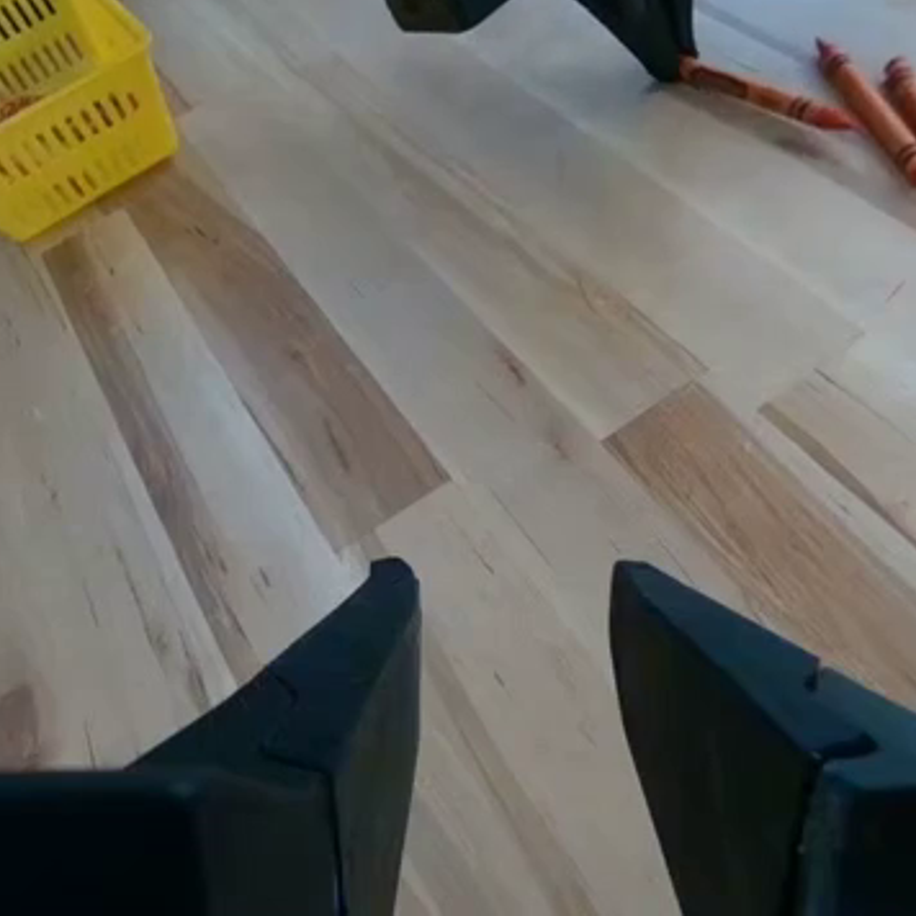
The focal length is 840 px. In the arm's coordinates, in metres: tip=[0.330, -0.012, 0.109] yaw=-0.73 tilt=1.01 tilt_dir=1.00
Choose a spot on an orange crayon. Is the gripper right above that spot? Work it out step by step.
Orange crayon: pixel (891, 135)
Spot straight below the gripper: (615, 810)
Gap right in the picture ~ 0.127 m
Gap up in the picture ~ 0.225 m
Picture right, in the arm's axes = (cos(yaw), sin(yaw)) = (cos(-0.73), sin(-0.73)) = (0.745, -0.667)
Picture up, in the arm's axes = (-sin(yaw), cos(yaw)) = (0.667, 0.745)
Move = gap right * picture right + gap up * picture up = 0.127 * (0.745, -0.667) + 0.225 * (0.667, 0.745) = (0.245, 0.083) m
Goal = tip + move = (0.330, -0.012) + (0.245, 0.083) = (0.575, 0.071) m
Length of the move = sqrt(0.245**2 + 0.083**2) = 0.259 m
Lined up (within 0.02 m)? 0.259 >= 0.02, so no
